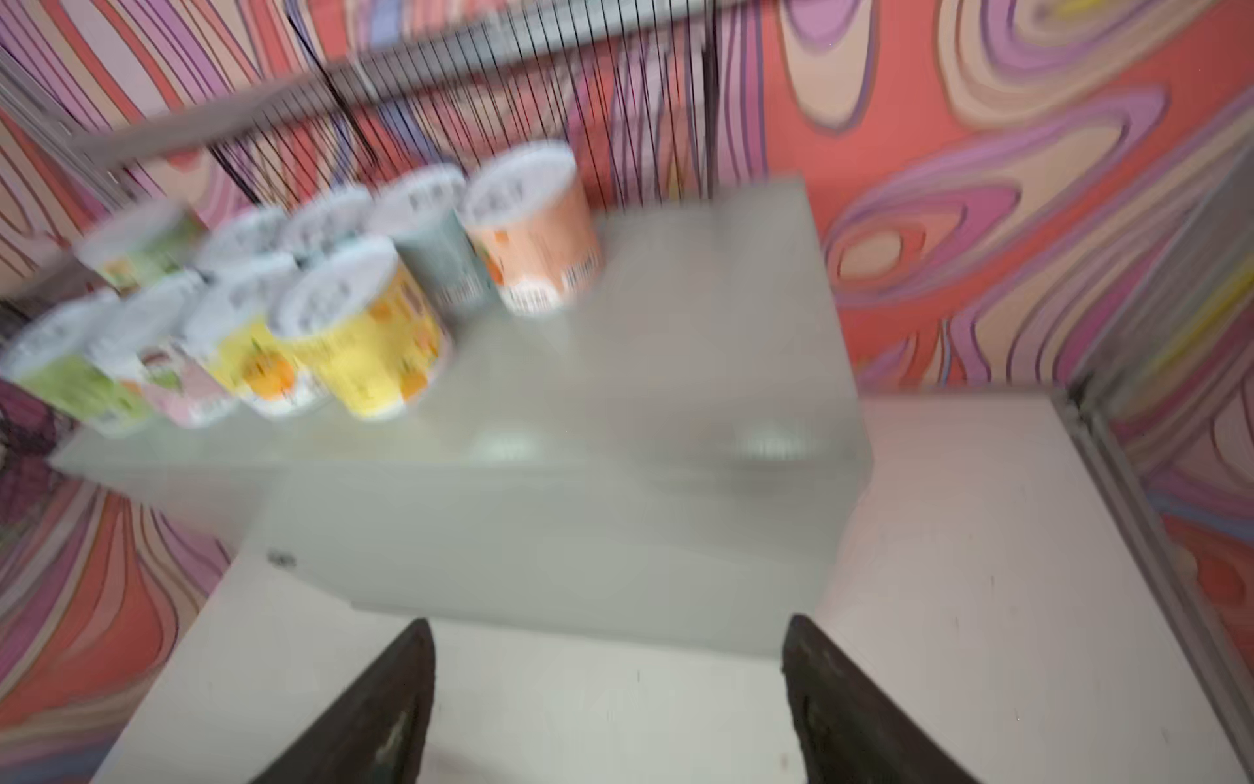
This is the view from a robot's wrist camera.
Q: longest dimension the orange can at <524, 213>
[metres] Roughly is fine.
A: Approximately 0.10 metres.
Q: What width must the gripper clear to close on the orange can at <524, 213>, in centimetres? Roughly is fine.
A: 7 centimetres, roughly.
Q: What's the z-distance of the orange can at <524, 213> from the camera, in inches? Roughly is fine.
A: I'd say 9 inches.
